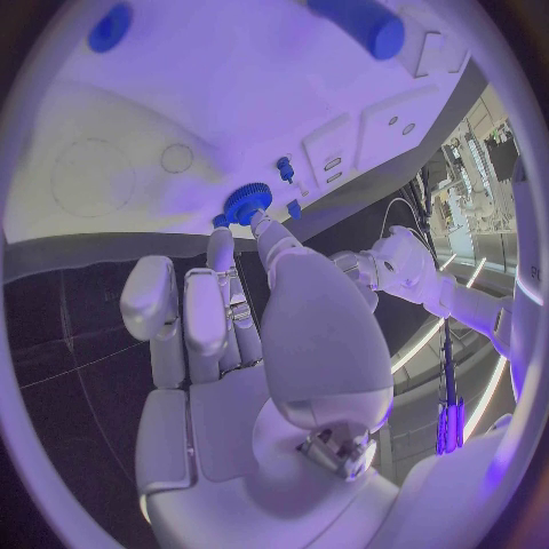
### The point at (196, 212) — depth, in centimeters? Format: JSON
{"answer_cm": 15.5}

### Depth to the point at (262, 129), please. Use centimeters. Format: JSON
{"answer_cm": 9.6}

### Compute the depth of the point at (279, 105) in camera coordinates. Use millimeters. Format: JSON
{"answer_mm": 80}

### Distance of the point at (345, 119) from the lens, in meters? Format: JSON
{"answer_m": 0.104}

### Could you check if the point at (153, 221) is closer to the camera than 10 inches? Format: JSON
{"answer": true}

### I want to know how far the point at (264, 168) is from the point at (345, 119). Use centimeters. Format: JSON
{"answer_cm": 8.8}

